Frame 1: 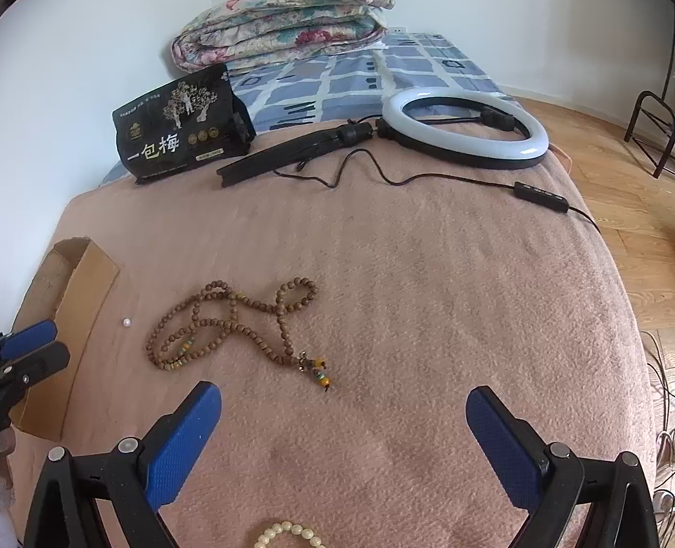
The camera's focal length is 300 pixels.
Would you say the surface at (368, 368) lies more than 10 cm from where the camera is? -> yep
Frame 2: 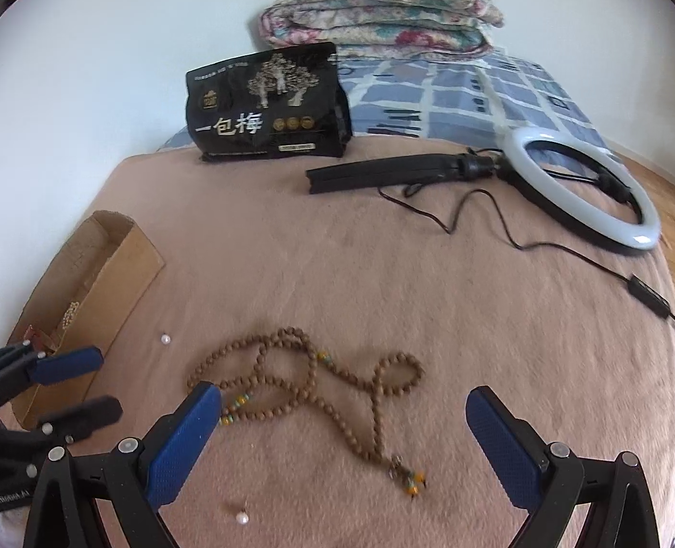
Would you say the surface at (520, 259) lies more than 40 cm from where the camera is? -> nope
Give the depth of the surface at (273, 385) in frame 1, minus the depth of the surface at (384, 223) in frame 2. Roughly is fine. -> -7 cm
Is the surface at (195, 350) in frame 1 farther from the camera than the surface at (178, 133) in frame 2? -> nope
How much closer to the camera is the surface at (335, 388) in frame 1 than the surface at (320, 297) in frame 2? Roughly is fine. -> 4 cm
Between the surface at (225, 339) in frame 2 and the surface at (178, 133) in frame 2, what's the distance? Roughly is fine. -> about 64 cm
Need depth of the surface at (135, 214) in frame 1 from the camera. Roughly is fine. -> about 39 cm
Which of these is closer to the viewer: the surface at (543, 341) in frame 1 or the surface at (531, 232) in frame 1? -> the surface at (543, 341) in frame 1
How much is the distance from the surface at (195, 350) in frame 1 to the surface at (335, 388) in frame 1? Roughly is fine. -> about 13 cm
